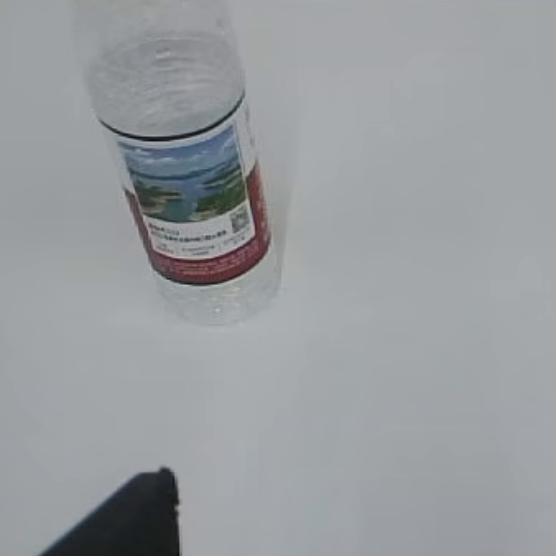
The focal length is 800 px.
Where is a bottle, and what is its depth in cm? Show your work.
Pixel: (183, 162)
Endpoints: (111, 151), (250, 124)
Apparent size = sqrt((250 - 111)^2 + (151 - 124)^2) = 142 px
True size ≈ 5.8 cm
Distance from the camera = focal length * true size / apparent size = 800 * 5.8 / 142 = 32.7 cm
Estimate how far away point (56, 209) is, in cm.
47.3
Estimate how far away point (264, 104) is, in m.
0.53
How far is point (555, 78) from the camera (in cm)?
55.2
